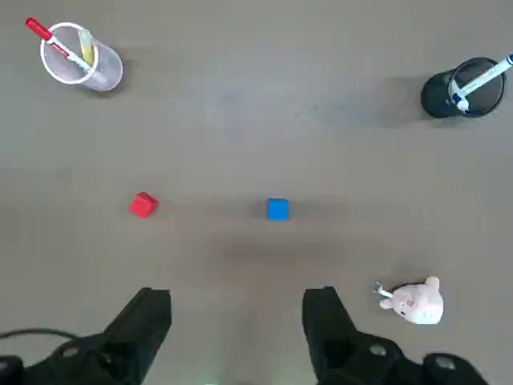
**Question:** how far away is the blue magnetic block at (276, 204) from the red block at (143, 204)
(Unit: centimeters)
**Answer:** 25.0 cm

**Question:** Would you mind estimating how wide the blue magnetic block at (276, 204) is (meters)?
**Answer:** 0.039 m

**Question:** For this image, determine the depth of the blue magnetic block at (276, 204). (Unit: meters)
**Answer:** 0.579 m

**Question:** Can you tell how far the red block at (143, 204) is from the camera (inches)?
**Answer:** 22.8 in

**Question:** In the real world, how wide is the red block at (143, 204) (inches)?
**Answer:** 1.6 in

